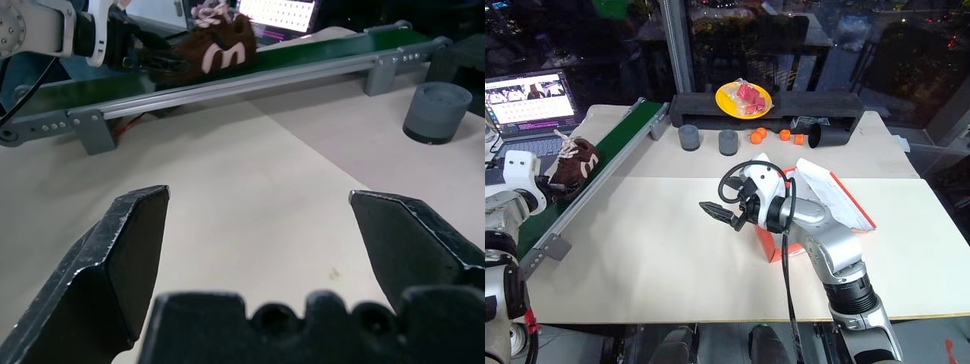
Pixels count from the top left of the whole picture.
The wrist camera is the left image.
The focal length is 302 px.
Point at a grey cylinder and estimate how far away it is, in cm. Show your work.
Pixel: (433, 114)
Opposite edges: (424, 142), (448, 83)
Size in pixels = sqrt((448 - 424)^2 + (142 - 83)^2) = 64 px
Actual size: about 7.4 cm
Depth = focal length * actual size / size in pixels = 302 * 7.4 / 64 = 34.9 cm
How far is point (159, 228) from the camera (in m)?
0.09
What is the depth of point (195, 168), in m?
0.40
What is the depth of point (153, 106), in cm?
38.1
